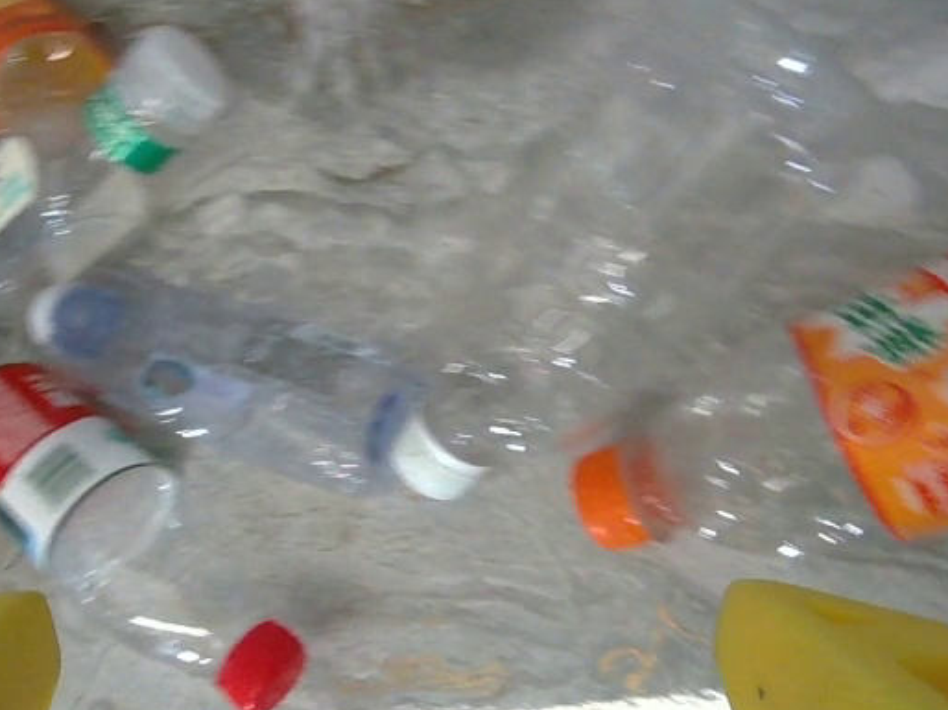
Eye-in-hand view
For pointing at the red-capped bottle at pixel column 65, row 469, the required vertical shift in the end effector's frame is down.
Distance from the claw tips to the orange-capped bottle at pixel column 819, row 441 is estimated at 4.8 in.
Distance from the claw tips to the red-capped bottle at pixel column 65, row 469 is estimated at 9.2 in.
